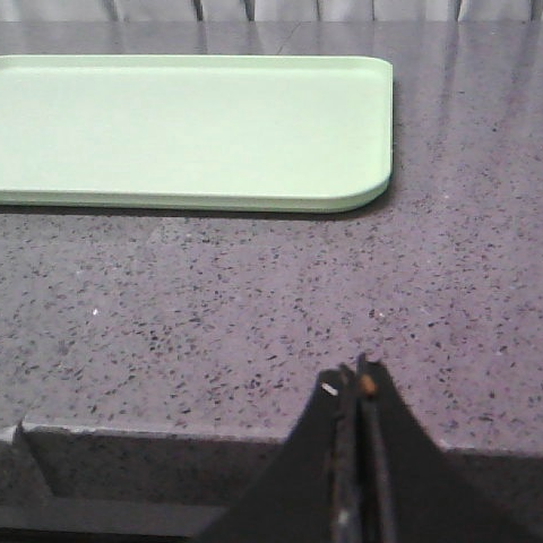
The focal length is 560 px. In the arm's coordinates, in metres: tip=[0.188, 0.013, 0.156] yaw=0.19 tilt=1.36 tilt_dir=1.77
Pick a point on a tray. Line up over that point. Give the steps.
Tray: at (114, 130)
Spot straight below the gripper: below the picture
Offset right in the picture ≈ -0.161 m
Offset up in the picture ≈ 0.285 m
Picture right, in the arm's axes = (cos(yaw), sin(yaw)) = (cos(0.19), sin(0.19)) = (0.982, 0.189)
Picture up, in the arm's axes = (-sin(yaw), cos(yaw)) = (-0.189, 0.982)
Move = offset right × picture right + offset up × picture up = -0.161 × (0.982, 0.189) + 0.285 × (-0.189, 0.982) = (-0.212, 0.249) m
Goal = tip + move = (0.188, 0.013) + (-0.212, 0.249) = (-0.024, 0.262) m
Distance to move = √((-0.212)² + 0.249²) = 0.327 m
Lined up to begin with (within 0.02 m)? 0.327 ≥ 0.02, so no
